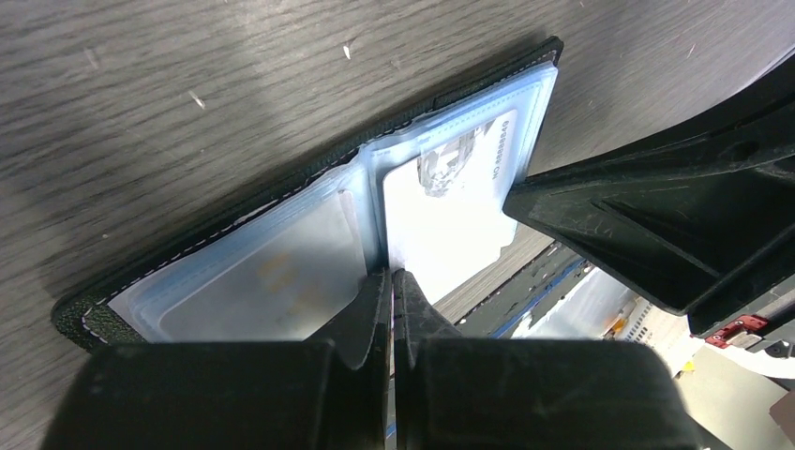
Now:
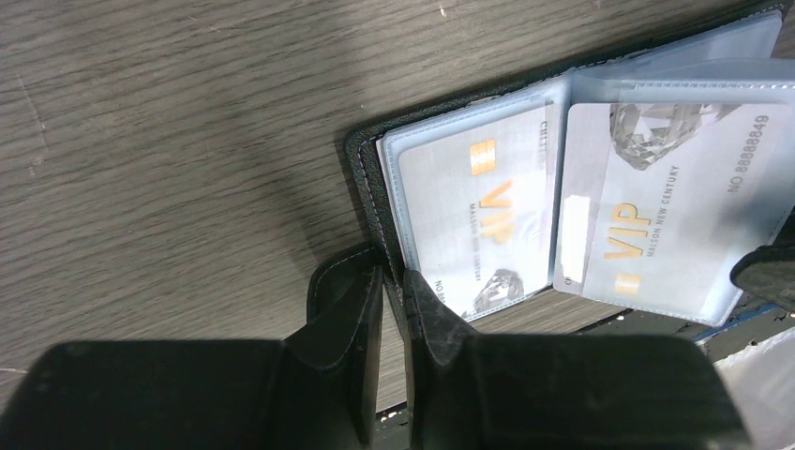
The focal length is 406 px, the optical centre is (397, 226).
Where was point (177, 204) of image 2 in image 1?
out of view
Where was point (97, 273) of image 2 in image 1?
out of view
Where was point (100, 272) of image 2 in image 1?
out of view
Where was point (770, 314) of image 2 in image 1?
[571, 274]
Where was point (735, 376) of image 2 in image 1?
[552, 322]
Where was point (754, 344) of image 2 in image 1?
[562, 298]
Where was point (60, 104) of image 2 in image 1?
out of view
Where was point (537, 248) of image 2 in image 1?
hidden
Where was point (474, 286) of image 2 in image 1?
hidden
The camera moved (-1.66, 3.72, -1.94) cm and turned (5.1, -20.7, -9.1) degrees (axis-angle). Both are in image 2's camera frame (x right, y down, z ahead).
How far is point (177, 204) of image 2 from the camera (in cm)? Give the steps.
Same point in image 1: out of view, so can't triangulate
Depth ≈ 11.5 cm
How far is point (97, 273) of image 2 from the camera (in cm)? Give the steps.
Same point in image 1: out of view, so can't triangulate
Depth ≈ 11.9 cm
